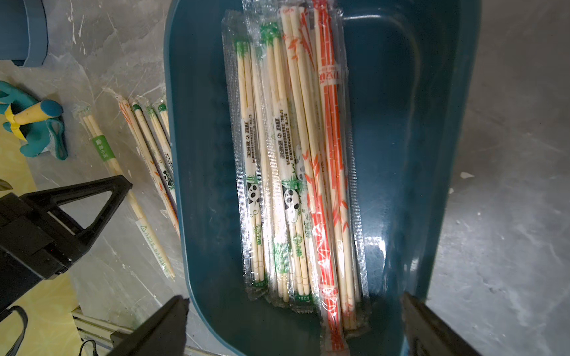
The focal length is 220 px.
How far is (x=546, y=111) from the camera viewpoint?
0.12m

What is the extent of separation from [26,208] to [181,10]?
0.19m

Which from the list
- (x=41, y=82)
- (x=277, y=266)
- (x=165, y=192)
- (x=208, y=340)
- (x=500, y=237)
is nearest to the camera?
(x=500, y=237)

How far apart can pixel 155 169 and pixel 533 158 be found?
0.34m

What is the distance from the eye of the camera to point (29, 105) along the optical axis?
15.14 inches

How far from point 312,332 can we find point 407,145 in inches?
6.07

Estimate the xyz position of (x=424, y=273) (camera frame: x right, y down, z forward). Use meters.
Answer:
(0.062, 0.040, 0.099)

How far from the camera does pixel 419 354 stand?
0.253 feet

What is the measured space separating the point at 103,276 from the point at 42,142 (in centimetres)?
24.5

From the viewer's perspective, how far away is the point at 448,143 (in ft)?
0.28

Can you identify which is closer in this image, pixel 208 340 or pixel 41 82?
pixel 208 340

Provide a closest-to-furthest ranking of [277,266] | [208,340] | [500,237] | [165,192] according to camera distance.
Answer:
[500,237] → [277,266] → [165,192] → [208,340]

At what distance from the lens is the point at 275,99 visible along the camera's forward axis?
0.16 metres

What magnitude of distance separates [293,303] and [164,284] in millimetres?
229

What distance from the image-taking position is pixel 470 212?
0.465 ft

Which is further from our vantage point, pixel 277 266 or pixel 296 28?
pixel 277 266

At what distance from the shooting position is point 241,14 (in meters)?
0.15

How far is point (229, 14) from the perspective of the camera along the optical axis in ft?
0.49

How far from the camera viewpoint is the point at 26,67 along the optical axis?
38.7cm

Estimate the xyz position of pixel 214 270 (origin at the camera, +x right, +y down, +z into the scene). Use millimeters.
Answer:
(-62, 77, 197)

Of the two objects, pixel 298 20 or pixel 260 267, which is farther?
pixel 260 267

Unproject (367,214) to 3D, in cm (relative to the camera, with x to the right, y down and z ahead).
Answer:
(6.3, 2.6, 16.9)
